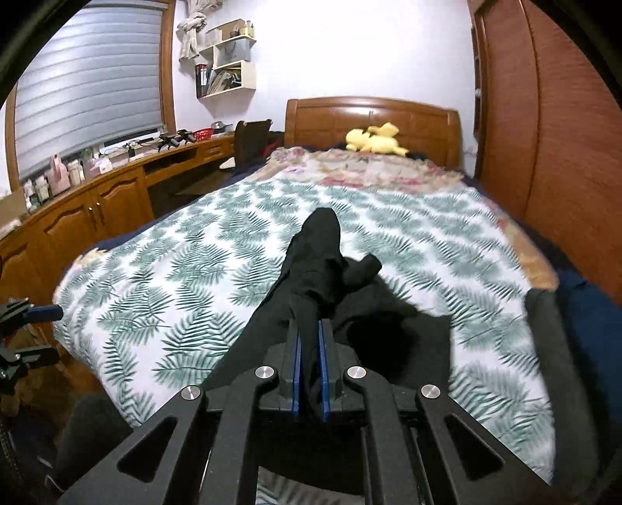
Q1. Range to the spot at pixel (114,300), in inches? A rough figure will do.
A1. That's 14 in.

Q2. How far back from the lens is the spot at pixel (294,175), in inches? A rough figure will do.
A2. The spot at pixel (294,175) sits about 45 in away.

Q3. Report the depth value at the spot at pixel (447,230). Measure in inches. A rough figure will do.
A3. 23 in.

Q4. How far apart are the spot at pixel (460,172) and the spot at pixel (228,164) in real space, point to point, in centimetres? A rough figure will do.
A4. Roughly 166 cm in a straight line.

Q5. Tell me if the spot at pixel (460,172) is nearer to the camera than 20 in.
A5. No.

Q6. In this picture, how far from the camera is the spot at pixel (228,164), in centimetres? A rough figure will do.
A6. Somewhere near 162 cm.

